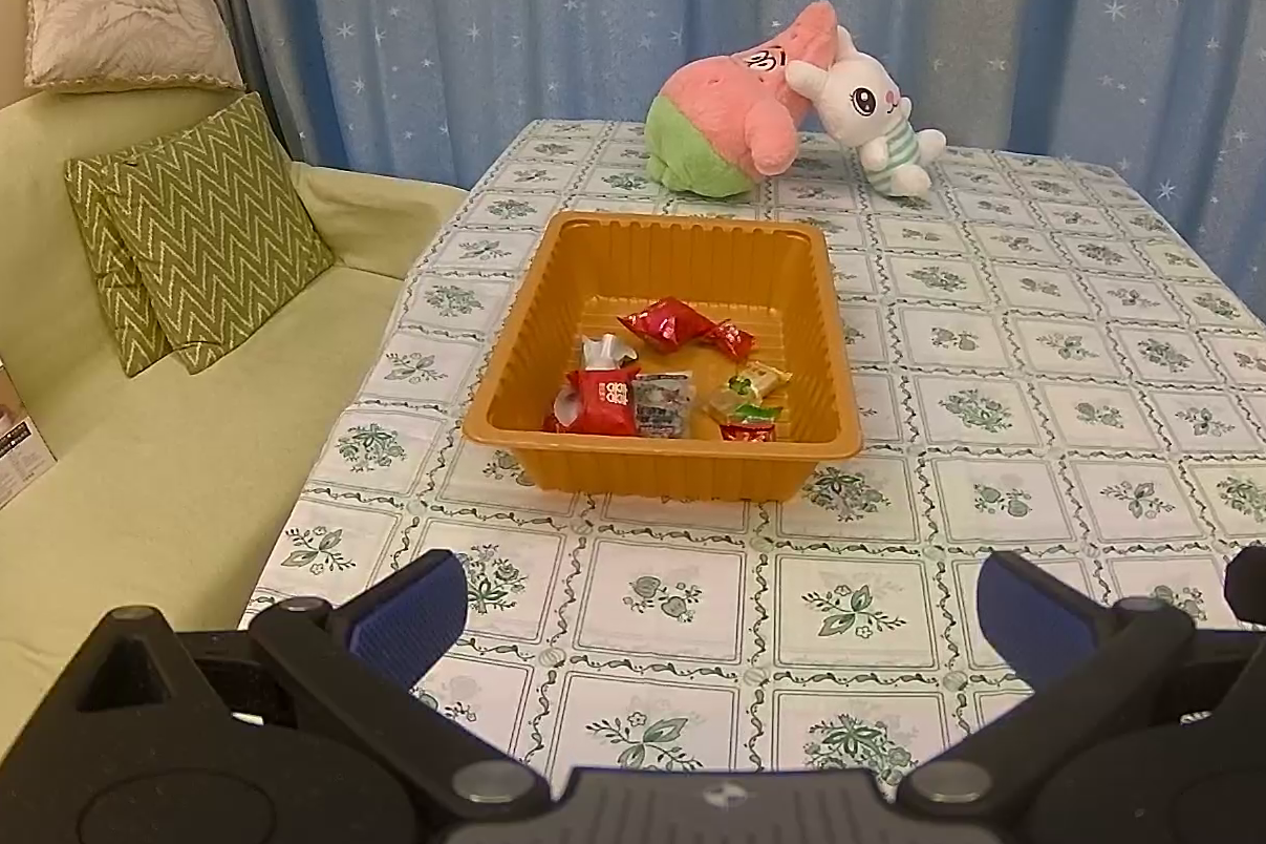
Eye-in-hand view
As the crow flies, the grey packet at (x=663, y=404) to the green sofa at (x=168, y=438) is 34.4 inches.
Of the white rabbit at (x=876, y=123) and the grey packet at (x=663, y=404), the more remote from the camera is the white rabbit.
The distance from the camera to the table at (x=1059, y=375) comes out to 22.6 inches.
In the depth comparison of the pale pillow at (x=121, y=18) and the red packet at (x=600, y=401), the closer one is the red packet.
The red wrapped snack at (x=677, y=322) appears at a camera distance of 22.1 inches.
In reality, the orange tray at (x=663, y=244) is 8.5 inches wide.
